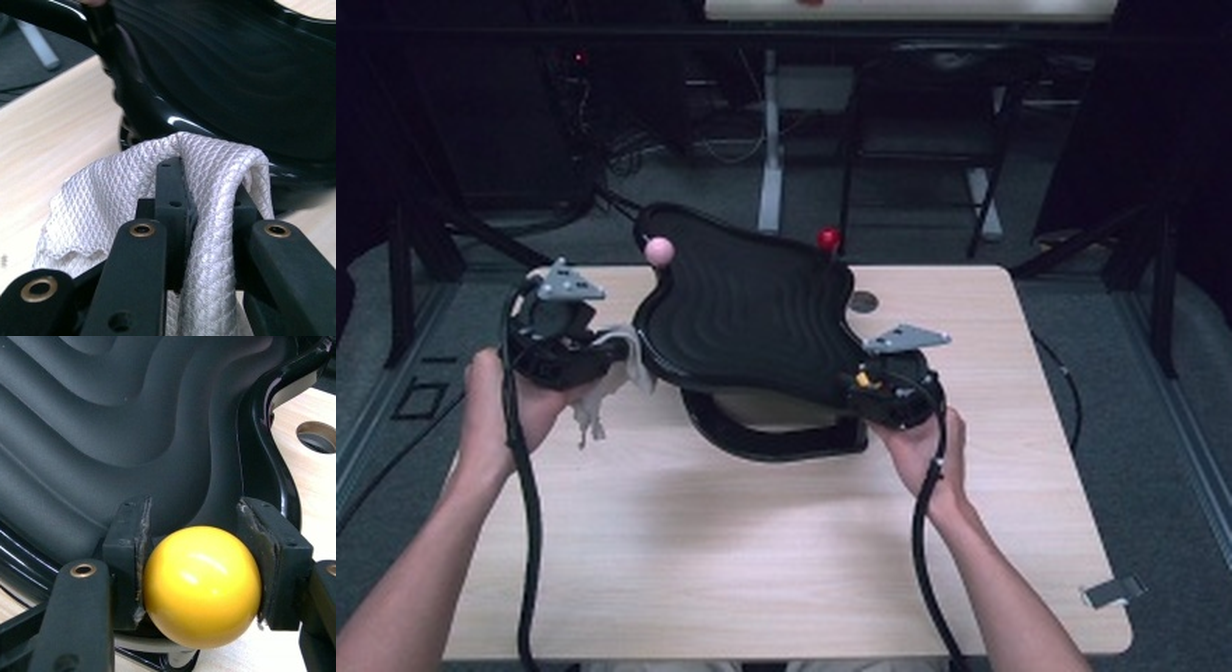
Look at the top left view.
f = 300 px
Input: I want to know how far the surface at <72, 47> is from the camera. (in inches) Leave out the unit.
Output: 56.5
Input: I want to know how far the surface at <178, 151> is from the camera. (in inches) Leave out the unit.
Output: 5.0
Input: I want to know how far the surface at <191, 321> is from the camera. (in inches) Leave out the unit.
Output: 2.9
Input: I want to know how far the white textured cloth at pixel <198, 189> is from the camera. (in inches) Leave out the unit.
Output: 3.6
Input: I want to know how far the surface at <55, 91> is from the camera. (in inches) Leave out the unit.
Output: 17.8
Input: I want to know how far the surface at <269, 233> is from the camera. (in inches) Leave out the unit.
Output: 2.9
